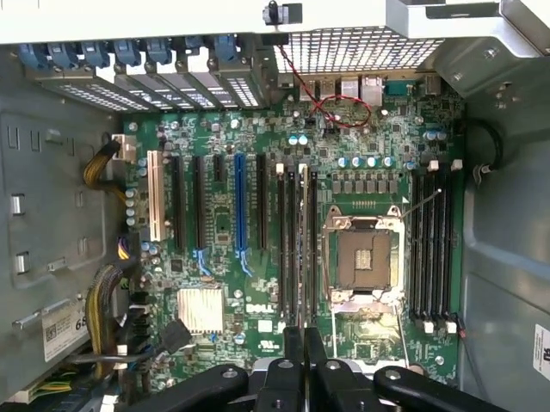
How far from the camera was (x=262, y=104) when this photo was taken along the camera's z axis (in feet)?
1.004

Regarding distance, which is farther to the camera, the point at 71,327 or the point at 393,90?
the point at 393,90

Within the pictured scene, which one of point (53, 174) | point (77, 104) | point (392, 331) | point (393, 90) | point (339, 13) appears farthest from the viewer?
point (392, 331)

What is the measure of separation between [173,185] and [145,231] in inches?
2.20

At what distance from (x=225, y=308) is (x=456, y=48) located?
0.950 feet

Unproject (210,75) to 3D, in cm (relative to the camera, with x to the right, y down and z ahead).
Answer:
(-4.3, -8.6, 22.4)

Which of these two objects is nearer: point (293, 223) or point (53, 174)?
point (53, 174)

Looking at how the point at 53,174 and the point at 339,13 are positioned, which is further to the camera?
the point at 53,174

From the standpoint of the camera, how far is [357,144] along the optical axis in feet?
1.045

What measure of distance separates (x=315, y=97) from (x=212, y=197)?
5.33 inches

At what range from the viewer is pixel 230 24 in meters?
0.169

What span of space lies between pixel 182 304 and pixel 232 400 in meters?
0.258

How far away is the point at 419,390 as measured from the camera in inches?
3.37

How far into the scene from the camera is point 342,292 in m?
0.326

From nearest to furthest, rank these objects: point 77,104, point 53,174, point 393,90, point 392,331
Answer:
1. point 53,174
2. point 77,104
3. point 393,90
4. point 392,331

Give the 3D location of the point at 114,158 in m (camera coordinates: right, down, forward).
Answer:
(-0.148, -0.043, 0.310)

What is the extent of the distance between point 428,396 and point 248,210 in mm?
259

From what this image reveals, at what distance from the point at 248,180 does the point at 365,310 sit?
6.63 inches

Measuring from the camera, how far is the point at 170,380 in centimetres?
34.7

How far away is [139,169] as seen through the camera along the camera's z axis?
0.332m

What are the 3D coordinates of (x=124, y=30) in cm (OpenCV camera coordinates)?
(-7.7, -9.0, 17.3)

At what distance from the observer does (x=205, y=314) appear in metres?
0.330

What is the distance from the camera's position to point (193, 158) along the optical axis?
0.320 meters
